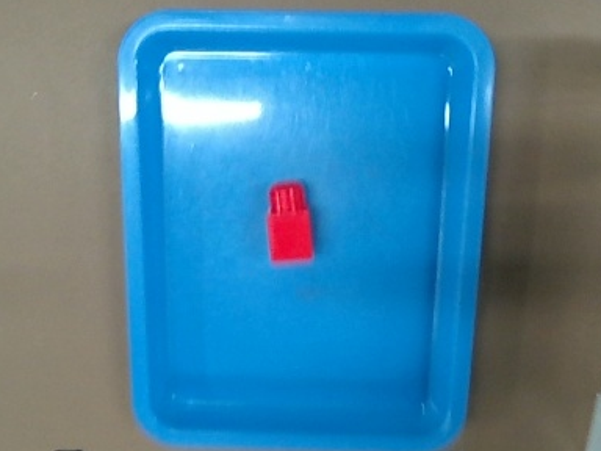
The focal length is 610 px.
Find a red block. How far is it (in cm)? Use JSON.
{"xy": [291, 221], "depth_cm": 44.4}
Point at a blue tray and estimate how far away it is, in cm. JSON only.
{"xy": [149, 254], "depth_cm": 46.6}
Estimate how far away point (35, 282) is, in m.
0.49
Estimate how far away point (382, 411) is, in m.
0.51
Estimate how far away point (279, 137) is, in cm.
46.3
